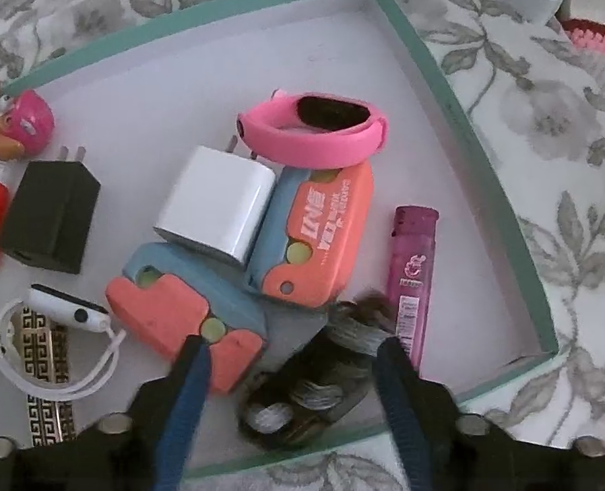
checking depth order, the spot at pixel <228, 149> or the teal-rimmed tray near <484, 166> nearer the camera?
Answer: The teal-rimmed tray near <484, 166>
Is the distance from the camera to the spot at pixel <337, 193> greater than the distance to the spot at pixel <180, 102>? Return a boolean.
Answer: False
How far are the spot at pixel <558, 422> and the teal-rimmed tray near <484, 166> from each other?
Answer: 5.0 inches
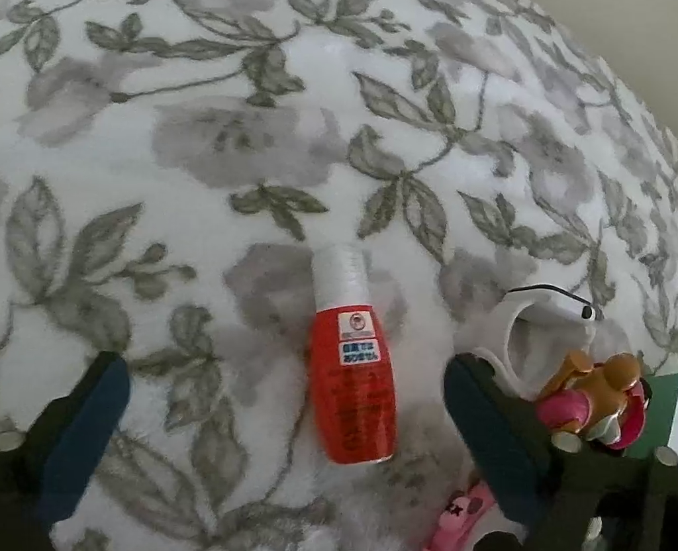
checking depth order, the spot at pixel <117, 549> or the spot at pixel <413, 310> nearer the camera?
Answer: The spot at pixel <117, 549>
Is the distance from the camera to the spot at pixel <378, 46> greater than the distance to the floral bedspread near <87, 108>? Return a boolean.
Answer: True
How far are the floral bedspread near <87, 108> and the white cap near <341, 279> from each other?
Answer: 4.9 inches
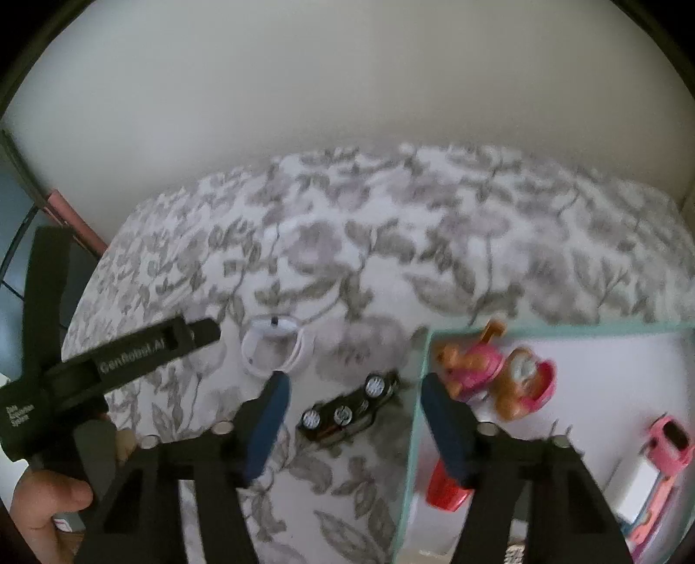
checking depth order, the spot at pixel <210, 246> or the black toy car near <347, 412> nearer the camera?
Answer: The black toy car near <347, 412>
Is the distance from the camera to the red toy near <447, 494> greater than the distance to the spot at pixel <440, 271>? Return a boolean.
Answer: False
How far are the red toy near <447, 494> and the spot at pixel <434, 231> from each other?
Answer: 7.7 inches
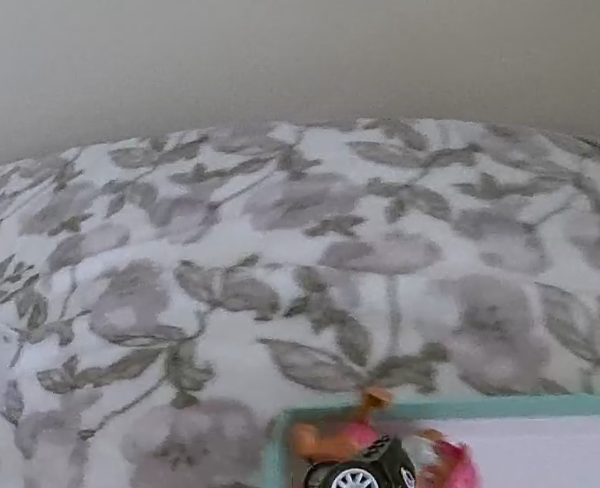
checking depth order, the spot at pixel <412, 198> or the spot at pixel <287, 137> nearer the camera?
Answer: The spot at pixel <412, 198>
Is the distance from the camera to the spot at pixel <526, 65> greater than the distance to the spot at pixel <18, 81>? Return a boolean.
Answer: False
How far are the spot at pixel <18, 81> and the spot at pixel <287, 137> from each other?
Answer: 11.2 inches
